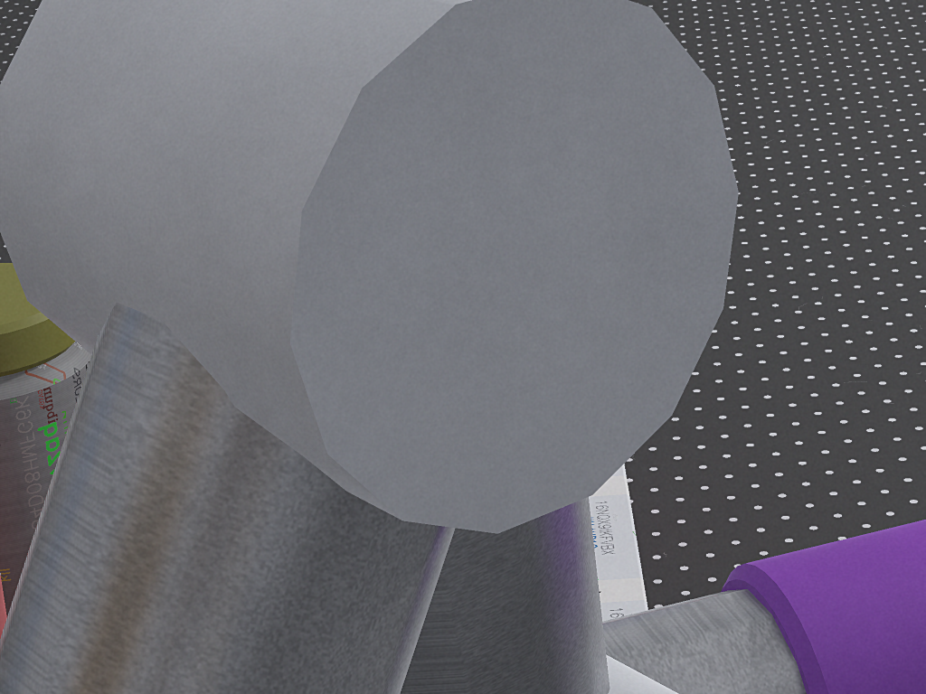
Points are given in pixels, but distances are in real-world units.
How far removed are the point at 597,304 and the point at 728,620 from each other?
0.21 m

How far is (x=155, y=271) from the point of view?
0.36 meters

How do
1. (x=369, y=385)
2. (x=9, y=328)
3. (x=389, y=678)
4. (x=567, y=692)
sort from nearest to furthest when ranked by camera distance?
(x=369, y=385) < (x=389, y=678) < (x=567, y=692) < (x=9, y=328)

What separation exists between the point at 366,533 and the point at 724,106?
0.98 metres

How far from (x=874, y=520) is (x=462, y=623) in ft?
1.42

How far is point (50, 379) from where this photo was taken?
27.59 inches

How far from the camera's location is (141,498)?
0.37 meters

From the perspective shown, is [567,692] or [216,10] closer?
[216,10]

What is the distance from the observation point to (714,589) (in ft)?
2.66

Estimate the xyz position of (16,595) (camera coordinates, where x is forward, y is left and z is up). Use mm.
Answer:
(392, 70, -39)

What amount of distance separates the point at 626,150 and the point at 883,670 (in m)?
0.22

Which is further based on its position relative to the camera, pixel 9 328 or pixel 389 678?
pixel 9 328

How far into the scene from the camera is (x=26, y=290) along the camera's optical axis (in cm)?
40.9

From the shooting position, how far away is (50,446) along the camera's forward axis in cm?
70.4

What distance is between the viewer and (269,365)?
34.5 centimetres

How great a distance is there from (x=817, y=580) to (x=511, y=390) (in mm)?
219

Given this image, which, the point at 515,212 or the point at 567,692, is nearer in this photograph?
the point at 515,212

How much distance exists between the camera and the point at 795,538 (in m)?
0.84

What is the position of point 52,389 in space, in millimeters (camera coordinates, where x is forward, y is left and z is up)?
(701, 115, -12)

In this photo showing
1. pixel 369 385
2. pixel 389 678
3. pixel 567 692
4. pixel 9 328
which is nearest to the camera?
pixel 369 385

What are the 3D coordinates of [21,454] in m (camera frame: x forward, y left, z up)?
(0.700, 0.123, -0.030)

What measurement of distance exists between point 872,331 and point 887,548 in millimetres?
444

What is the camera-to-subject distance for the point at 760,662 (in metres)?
0.55
